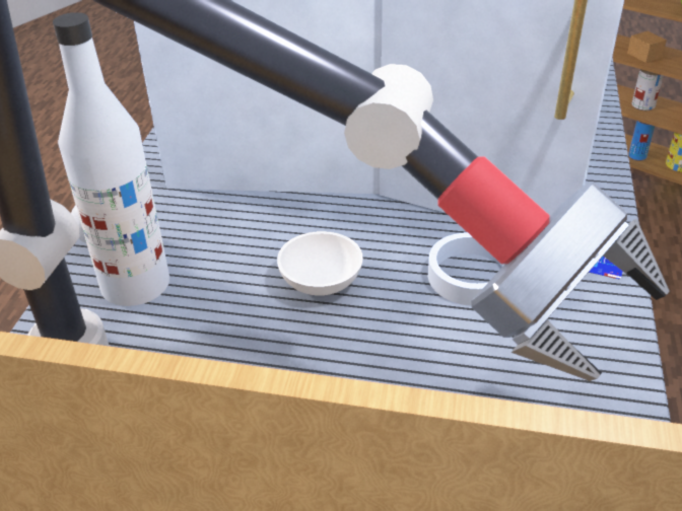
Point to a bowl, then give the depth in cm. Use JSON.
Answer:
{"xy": [320, 263], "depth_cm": 87.3}

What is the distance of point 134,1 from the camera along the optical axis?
0.520 meters

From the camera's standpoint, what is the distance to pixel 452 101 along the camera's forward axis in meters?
0.850

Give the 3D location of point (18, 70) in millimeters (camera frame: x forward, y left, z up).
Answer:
(573, 237, 136)

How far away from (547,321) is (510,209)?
83 millimetres

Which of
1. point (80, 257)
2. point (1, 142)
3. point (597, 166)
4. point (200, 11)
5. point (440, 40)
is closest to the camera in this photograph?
point (200, 11)

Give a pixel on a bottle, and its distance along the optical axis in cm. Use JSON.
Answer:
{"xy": [108, 175], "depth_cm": 72.8}

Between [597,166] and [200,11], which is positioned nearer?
[200,11]

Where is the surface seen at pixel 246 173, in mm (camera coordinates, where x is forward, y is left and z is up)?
(974, 117, 101)

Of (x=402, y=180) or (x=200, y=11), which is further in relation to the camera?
(x=402, y=180)

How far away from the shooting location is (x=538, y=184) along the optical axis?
861 mm

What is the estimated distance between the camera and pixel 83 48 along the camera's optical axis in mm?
673

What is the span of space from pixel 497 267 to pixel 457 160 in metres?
0.312

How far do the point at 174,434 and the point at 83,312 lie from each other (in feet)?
0.939

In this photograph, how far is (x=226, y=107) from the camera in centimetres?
91.7

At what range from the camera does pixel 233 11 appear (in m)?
0.542

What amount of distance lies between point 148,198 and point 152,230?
3.7 centimetres

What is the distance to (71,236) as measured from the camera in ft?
2.267

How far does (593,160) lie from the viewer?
40.32 inches
